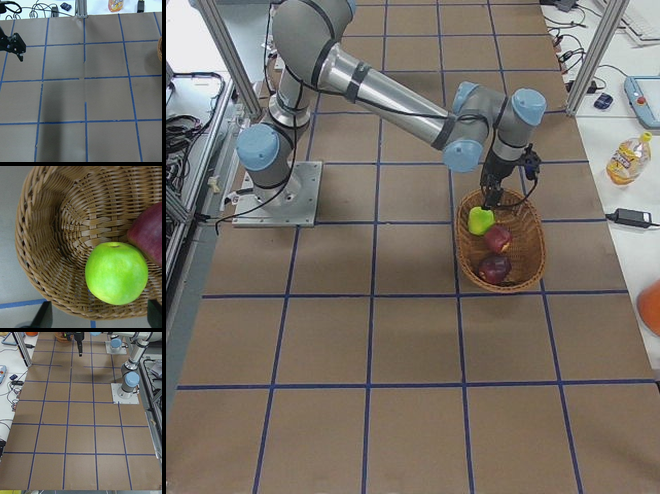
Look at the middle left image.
Find the true width of the green apple at (x=117, y=273).
A) 45 millimeters
B) 78 millimeters
=> B) 78 millimeters
Where along the depth axis is the green apple at (x=117, y=273), counting from the camera?
A) 112 millimeters
B) 286 millimeters
C) 179 millimeters
=> C) 179 millimeters
